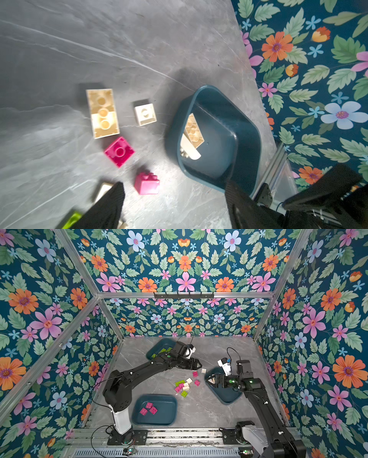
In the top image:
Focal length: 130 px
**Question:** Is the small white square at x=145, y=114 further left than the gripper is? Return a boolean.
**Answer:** true

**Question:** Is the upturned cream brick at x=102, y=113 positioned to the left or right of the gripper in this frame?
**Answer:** left

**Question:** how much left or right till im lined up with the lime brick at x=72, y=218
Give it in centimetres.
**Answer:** 13.4 cm left

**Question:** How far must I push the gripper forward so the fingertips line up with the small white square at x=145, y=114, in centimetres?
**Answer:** 14.1 cm

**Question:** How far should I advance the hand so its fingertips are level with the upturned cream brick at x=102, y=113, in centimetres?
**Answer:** 10.6 cm

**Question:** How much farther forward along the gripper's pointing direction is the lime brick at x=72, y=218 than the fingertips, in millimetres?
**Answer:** 33 mm

